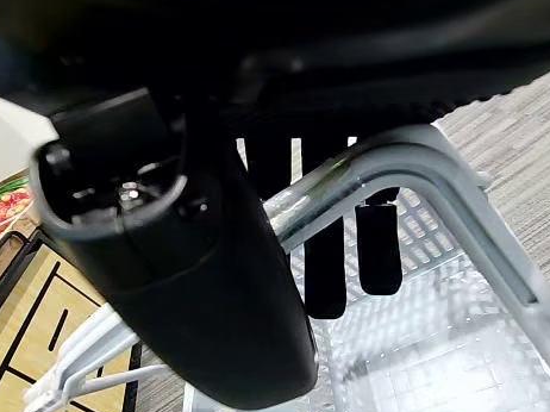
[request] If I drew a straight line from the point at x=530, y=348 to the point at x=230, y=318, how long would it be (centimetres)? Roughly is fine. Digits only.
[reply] 32
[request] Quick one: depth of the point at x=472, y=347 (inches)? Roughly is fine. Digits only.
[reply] 12
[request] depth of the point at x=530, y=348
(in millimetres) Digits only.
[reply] 277
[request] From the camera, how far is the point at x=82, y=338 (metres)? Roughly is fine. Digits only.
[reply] 0.15
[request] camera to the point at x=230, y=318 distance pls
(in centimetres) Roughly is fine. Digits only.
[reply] 6
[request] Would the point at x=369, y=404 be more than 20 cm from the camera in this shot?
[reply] yes
